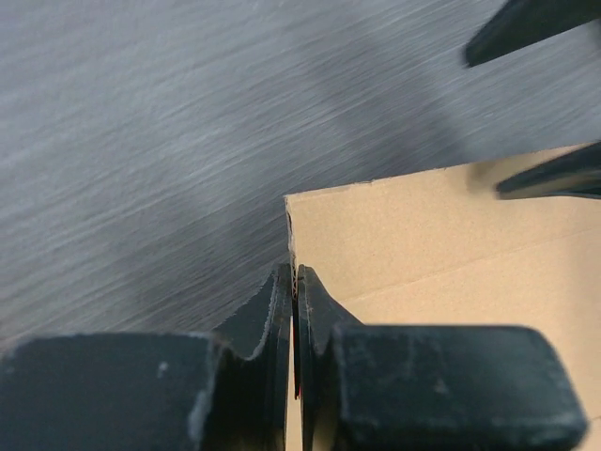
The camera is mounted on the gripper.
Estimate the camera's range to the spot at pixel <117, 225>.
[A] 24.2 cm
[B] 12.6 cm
[A]
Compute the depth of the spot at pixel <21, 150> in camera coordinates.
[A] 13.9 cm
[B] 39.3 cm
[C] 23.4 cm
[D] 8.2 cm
[C]
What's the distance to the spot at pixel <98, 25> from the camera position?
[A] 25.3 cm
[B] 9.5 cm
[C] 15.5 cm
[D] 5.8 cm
[A]
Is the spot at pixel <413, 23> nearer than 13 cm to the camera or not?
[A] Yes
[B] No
[B]
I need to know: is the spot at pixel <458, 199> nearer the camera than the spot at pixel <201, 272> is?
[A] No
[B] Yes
[B]
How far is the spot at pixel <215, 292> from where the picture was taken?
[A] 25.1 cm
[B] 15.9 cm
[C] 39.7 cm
[A]
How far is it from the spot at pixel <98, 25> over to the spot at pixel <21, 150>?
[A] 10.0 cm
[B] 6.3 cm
[A]
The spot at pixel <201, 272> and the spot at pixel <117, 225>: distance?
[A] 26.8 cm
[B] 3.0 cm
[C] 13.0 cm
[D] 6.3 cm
[D]
